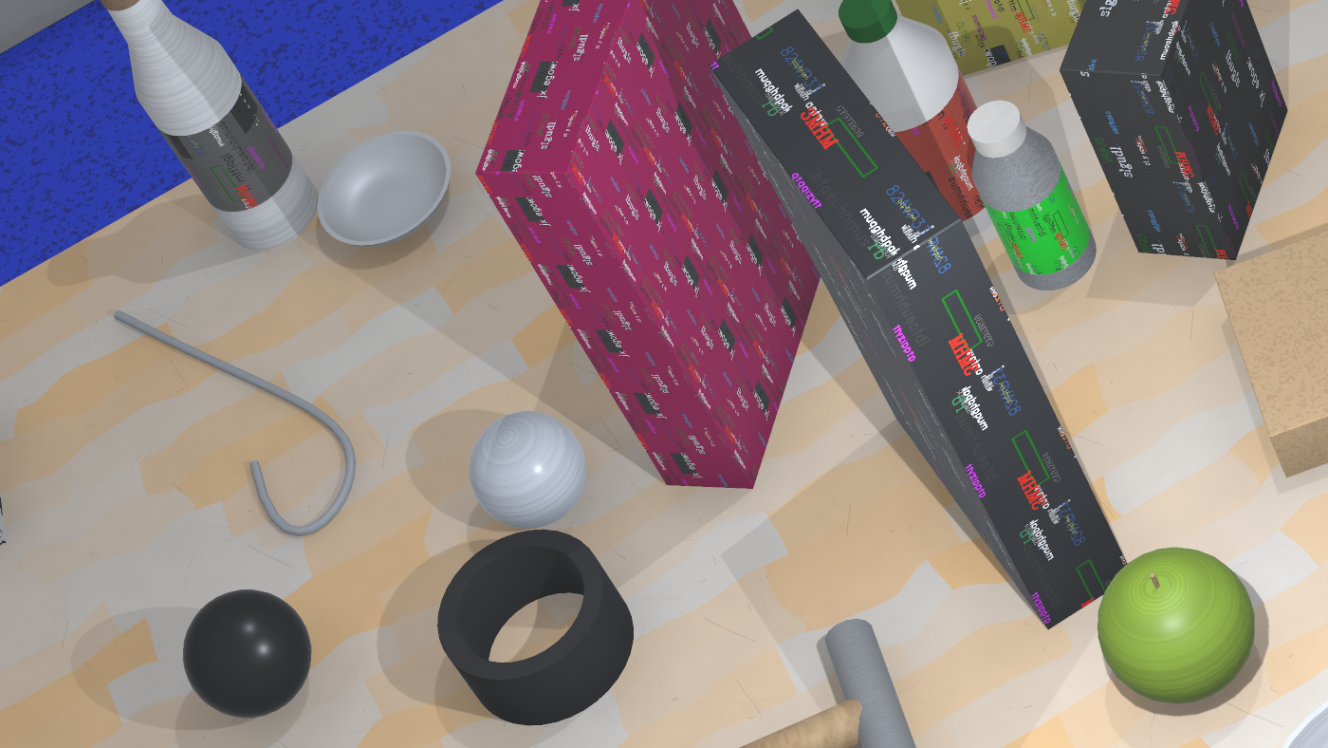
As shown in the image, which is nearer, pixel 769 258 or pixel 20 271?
pixel 769 258

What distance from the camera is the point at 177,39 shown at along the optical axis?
8.233 feet

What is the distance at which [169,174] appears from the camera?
3.60m

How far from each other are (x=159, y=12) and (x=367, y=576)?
0.36 metres

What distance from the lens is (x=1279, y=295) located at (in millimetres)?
2277

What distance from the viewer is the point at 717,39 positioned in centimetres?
232.0

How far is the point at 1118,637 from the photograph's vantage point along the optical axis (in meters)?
2.15

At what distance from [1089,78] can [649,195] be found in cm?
24.4

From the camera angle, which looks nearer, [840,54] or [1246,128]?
[1246,128]

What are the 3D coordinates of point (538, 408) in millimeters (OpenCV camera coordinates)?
(-74, 20, 2471)

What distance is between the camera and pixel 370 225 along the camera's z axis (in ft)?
8.54

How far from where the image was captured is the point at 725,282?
2.34m

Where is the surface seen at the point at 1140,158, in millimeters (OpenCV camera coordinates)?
(260, -117, 2303)

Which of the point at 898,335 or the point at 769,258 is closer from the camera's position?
the point at 898,335

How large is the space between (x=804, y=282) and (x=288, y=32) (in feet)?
4.28

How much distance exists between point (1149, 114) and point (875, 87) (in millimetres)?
164

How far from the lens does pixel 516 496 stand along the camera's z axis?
2371mm
